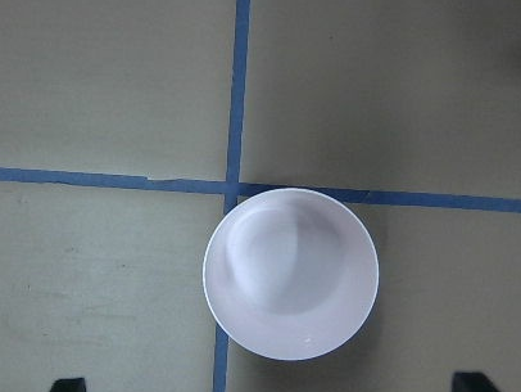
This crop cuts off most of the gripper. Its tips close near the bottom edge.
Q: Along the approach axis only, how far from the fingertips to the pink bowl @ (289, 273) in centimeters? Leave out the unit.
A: 28.6
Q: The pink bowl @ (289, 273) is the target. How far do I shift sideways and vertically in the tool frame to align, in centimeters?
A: 3.8 to the right and 4.9 down
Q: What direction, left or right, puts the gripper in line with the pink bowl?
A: right
